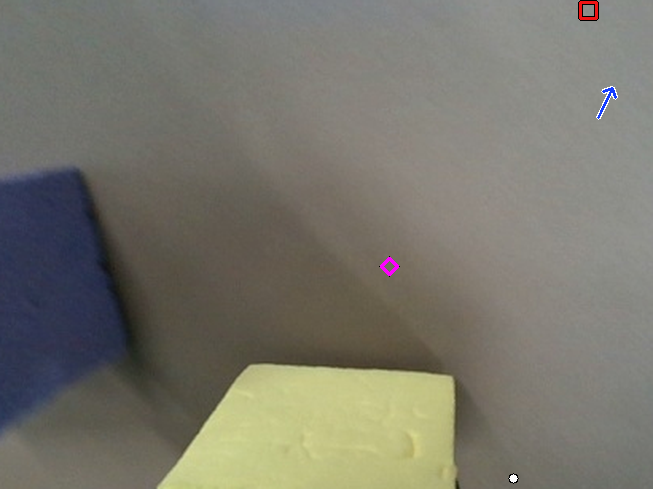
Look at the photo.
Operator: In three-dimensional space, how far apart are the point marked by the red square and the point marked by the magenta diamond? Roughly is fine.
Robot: 8 cm
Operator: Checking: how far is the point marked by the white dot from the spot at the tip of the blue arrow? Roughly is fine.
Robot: 11 cm
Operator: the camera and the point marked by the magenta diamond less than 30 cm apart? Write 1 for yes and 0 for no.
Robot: 1
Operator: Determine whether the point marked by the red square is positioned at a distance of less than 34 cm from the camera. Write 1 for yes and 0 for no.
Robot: 1
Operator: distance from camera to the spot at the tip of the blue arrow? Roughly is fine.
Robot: 14 cm
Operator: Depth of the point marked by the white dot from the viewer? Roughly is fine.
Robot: 17 cm
